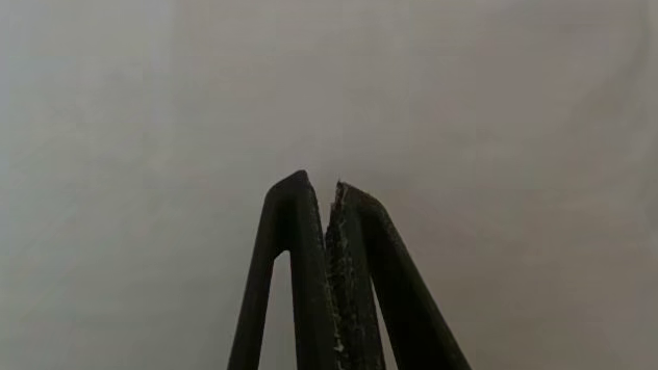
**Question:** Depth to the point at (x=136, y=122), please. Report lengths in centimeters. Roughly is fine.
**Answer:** Approx. 16 centimeters.

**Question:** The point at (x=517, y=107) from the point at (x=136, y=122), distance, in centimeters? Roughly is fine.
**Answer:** Approx. 9 centimeters.

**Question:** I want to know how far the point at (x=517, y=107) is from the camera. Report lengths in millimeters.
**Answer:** Approx. 162 millimeters.

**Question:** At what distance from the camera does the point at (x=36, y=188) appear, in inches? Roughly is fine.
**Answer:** Approx. 6 inches.

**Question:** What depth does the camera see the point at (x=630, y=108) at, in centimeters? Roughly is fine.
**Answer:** Approx. 18 centimeters.

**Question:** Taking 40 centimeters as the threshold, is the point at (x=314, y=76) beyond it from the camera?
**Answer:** No.

